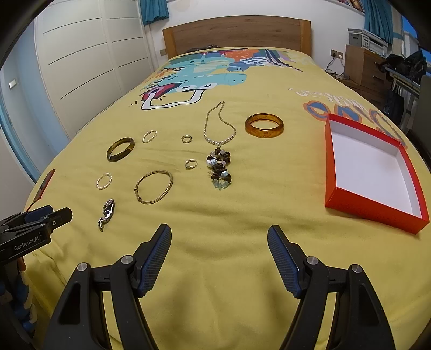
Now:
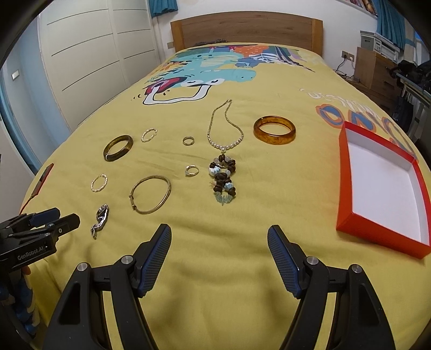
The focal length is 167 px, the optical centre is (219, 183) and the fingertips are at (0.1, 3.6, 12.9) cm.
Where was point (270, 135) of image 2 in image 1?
[260, 130]
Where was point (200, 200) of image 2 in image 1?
[200, 187]
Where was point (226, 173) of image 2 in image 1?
[221, 164]
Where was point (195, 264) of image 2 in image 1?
[198, 241]
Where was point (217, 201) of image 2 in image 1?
[215, 187]
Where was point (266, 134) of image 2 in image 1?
[256, 129]
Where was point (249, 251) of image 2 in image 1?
[246, 227]
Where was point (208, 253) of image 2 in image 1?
[209, 231]
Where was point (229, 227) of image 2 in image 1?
[226, 207]
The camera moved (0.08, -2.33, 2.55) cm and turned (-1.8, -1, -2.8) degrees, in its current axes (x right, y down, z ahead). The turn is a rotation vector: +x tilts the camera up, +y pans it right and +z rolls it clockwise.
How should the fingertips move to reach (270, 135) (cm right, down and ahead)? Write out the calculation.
Same point in image 1: (260, 130)
Lens distortion: small
Corrected for the turn = (260, 130) rotated by (1.8, 1, 2.8) degrees = (266, 126)
Disparity in y = 126 - 135 = -9 px, too small to triangulate
Estimated depth: about 24.6 cm
Right of the camera: about 8.1 cm
Down from the camera: about -7.6 cm
From the fingertips = (right, down, depth) - fingertips = (8.1, -7.6, 24.6) - (0.1, 3.6, 12.9) = (8.0, -11.2, 11.7) cm
Is that point where the fingertips would close? no
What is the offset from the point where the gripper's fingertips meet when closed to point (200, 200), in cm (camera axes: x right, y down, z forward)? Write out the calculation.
Same point in image 1: (200, 187)
Lens distortion: small
Corrected for the turn = (200, 187) rotated by (1.8, 1, 2.8) degrees = (203, 181)
Disparity in y = 181 - 200 = -19 px
Pixels from centre = 181 - 183 = -2 px
Depth = (focal length * move down - pixels from centre * move ahead) / disparity = (167 * (-2.33) - (-2) * 2.55) / (-19) = (-389.11 - (-5.1)) / (-19) = -384.01 / (-19) = 20.2 cm
Right of the camera = (x - centre x) * depth / focal length = (200 - 219) * 20.2 / 167 = -2.3 cm
Down from the camera = (y - centre y) * depth / focal length = (200 - 183) * 20.2 / 167 = 2.1 cm
From the fingertips = (right, down, depth) - fingertips = (-2.3, 2.1, 20.2) - (0.1, 3.6, 12.9) = (-2.4, -1.5, 7.3) cm
Is that point where the fingertips would close? no
